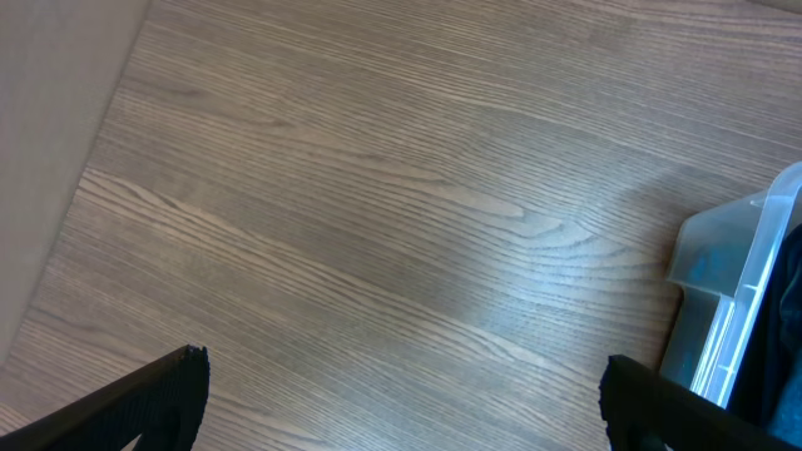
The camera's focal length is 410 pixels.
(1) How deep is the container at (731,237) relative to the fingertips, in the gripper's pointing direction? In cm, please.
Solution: 17.7 centimetres
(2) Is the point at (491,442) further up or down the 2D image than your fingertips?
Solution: down
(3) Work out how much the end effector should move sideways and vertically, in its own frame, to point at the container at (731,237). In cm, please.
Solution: right: 22.7 centimetres, down: 5.7 centimetres
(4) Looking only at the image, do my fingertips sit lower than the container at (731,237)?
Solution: yes
